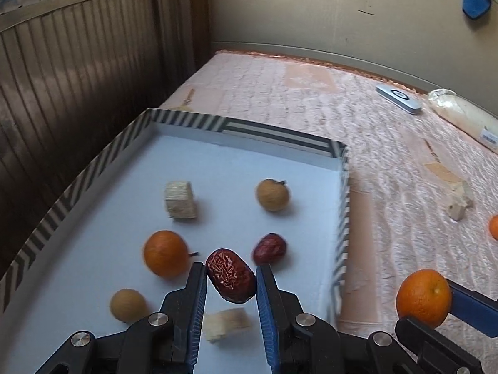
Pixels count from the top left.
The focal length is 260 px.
object length the wrinkled red date at [229, 272]: 1.1 inches
the wrinkled red date at [229, 272] grip opening: 0.7 inches
